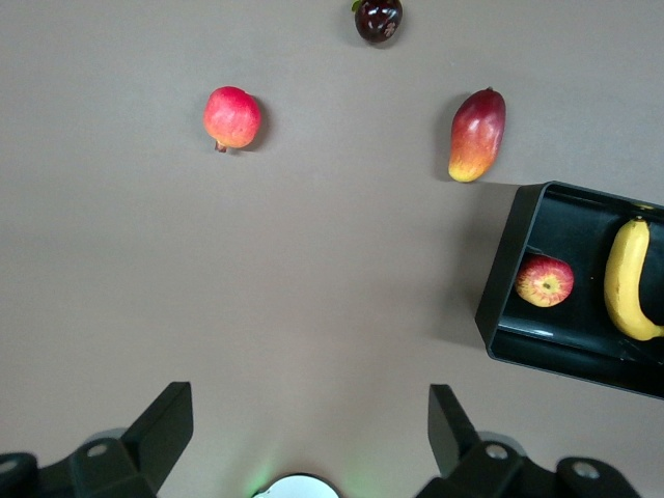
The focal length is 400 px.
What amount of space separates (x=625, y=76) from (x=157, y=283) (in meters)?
0.752

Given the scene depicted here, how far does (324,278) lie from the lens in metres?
0.633

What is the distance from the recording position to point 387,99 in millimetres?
568

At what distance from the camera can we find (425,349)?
2.127ft

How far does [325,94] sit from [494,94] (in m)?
0.228

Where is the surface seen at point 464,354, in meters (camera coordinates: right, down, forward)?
(0.208, 0.162, 0.646)

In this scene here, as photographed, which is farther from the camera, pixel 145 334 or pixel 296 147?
pixel 145 334

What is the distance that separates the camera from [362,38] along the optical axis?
55.3cm

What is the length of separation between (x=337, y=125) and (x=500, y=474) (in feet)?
1.778

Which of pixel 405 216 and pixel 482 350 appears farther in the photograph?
pixel 482 350

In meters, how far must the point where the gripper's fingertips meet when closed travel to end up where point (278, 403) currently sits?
0.566

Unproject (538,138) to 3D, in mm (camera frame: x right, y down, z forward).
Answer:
(289, -163, 567)

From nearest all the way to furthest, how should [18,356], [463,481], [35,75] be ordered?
[463,481]
[35,75]
[18,356]

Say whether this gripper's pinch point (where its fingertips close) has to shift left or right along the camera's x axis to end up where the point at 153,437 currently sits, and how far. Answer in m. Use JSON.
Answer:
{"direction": "left", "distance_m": 0.044}

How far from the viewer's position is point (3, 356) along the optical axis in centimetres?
70.4

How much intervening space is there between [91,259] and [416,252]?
524mm

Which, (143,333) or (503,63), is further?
(143,333)

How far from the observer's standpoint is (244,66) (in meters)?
0.572

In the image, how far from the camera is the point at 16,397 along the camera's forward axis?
72.1cm

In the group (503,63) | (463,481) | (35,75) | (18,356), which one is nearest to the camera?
(463,481)

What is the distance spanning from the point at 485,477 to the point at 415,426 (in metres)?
0.643

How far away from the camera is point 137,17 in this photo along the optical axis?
0.567 m

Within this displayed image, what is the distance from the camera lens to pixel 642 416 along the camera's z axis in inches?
25.56

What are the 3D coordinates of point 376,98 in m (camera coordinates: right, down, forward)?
(0.058, -0.220, 0.569)

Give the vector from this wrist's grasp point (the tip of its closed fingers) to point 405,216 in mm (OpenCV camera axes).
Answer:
(115, -118, 439)

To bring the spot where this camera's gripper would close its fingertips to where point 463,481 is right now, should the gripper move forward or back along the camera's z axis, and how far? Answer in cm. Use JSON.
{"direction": "back", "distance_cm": 7.7}

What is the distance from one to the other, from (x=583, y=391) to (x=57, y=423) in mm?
918
